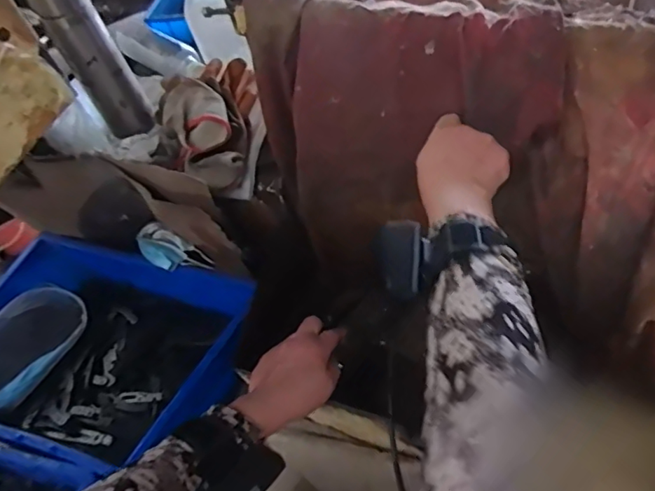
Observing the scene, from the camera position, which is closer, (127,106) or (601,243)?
(601,243)

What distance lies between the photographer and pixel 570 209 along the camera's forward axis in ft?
1.781

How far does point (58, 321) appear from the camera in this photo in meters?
0.908

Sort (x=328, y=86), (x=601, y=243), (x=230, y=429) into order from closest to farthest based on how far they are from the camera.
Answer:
(x=230, y=429)
(x=601, y=243)
(x=328, y=86)

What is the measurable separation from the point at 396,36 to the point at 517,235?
0.258 metres

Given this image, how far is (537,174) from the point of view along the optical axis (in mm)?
542

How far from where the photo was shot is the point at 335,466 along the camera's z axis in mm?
661

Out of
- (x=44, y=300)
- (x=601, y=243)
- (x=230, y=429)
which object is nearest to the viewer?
(x=230, y=429)

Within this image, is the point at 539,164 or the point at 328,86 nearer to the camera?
the point at 539,164

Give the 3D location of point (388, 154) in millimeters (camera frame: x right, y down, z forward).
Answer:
(71, -103, 594)

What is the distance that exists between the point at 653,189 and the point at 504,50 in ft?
0.703

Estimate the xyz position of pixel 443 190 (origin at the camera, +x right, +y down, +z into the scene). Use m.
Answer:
(0.102, -0.048, 0.451)

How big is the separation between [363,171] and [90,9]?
0.411 meters

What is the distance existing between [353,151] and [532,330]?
34.0cm

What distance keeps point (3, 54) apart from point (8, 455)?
1.539ft

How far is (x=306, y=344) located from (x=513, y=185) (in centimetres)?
28.4

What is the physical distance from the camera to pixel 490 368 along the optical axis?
0.932 feet

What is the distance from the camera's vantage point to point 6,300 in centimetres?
90.4

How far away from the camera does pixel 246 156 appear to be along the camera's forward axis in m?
0.748

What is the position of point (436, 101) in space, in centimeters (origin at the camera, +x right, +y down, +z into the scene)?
(12.0, -15.7, 56.4)

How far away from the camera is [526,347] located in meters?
0.296

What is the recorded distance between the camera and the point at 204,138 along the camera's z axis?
0.728 m

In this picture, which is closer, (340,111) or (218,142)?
(340,111)
